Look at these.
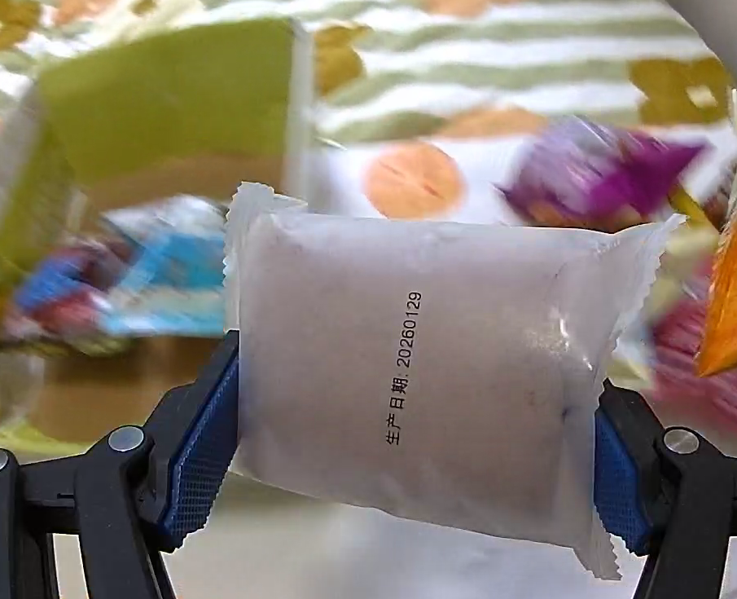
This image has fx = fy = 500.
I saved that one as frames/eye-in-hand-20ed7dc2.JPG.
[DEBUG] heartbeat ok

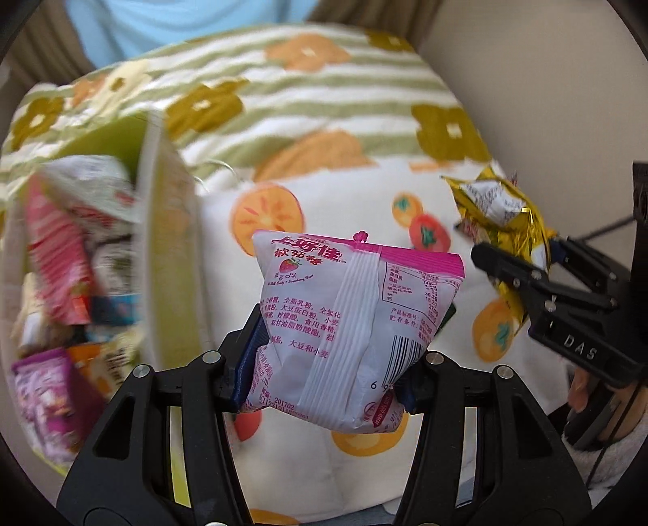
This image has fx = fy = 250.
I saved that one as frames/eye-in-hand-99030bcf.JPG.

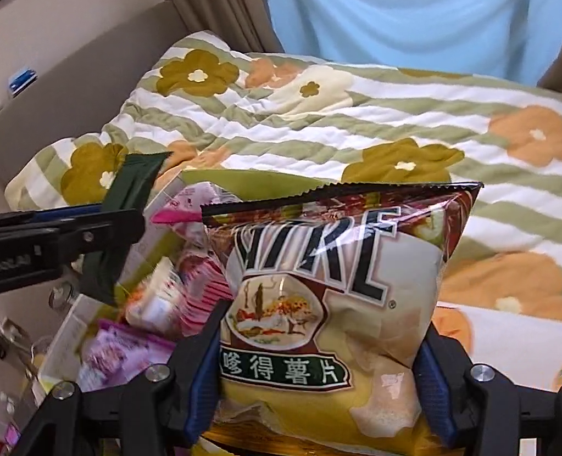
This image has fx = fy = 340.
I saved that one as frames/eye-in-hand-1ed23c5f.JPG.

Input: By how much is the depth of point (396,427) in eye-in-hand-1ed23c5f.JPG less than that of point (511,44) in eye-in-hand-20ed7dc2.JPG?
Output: 28 inches.
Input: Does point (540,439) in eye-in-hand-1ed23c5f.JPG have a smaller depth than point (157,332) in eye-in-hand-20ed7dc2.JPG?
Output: Yep.
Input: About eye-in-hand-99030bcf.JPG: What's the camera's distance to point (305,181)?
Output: 12 inches.
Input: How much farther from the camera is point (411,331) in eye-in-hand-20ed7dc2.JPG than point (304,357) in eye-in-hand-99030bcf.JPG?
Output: 1 inch.
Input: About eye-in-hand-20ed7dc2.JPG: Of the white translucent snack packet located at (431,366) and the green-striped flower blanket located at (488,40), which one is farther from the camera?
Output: The green-striped flower blanket.
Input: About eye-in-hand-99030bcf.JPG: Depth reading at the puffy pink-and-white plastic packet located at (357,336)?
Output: 3 inches.
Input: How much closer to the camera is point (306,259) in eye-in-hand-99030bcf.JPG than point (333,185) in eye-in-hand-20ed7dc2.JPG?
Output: 12 inches.
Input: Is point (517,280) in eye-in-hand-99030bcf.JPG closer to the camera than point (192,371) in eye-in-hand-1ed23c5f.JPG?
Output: Nope.
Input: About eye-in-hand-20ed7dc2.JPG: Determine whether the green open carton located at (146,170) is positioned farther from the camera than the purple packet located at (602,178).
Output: Yep.
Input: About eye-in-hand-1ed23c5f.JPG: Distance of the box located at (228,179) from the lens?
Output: 15 inches.
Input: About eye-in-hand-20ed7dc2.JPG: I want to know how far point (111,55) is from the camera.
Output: 13 inches.
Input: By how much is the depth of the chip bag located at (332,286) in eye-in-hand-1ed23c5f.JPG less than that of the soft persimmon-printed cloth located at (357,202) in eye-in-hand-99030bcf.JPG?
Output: 8 inches.
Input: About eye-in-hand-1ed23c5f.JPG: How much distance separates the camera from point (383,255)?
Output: 3 inches.
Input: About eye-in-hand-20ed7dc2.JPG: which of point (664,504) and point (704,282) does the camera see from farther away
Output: Point (704,282).
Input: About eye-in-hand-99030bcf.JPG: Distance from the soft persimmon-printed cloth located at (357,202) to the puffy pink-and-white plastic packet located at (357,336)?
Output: 9 inches.
